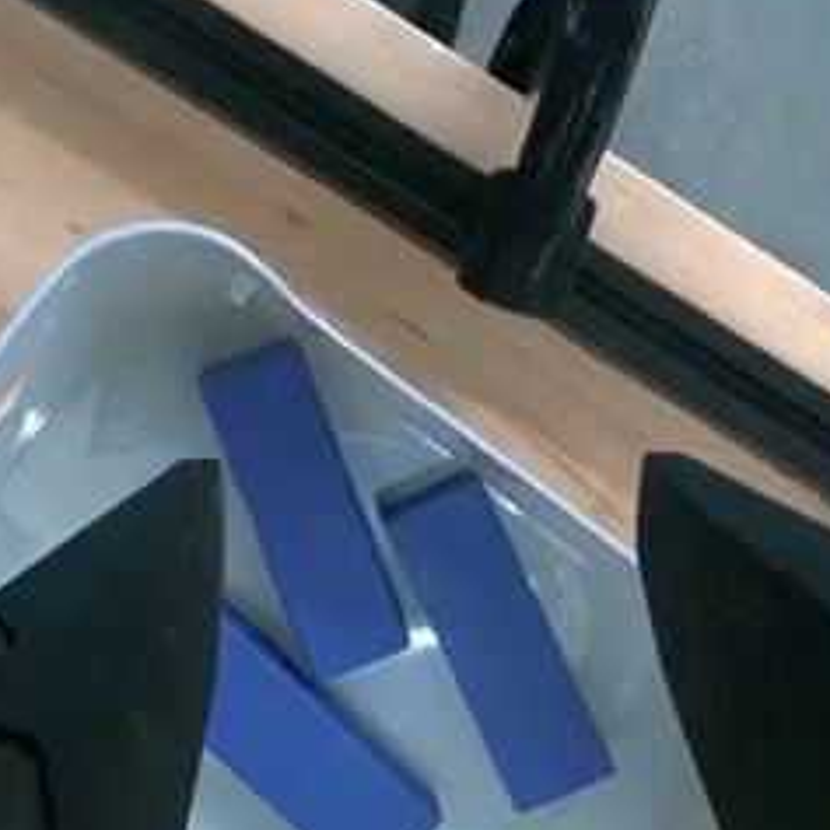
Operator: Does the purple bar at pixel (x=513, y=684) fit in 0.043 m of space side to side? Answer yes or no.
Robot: yes
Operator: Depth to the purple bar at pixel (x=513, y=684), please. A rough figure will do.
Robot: 0.27 m
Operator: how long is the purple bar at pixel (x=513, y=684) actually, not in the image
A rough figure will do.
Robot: 0.08 m
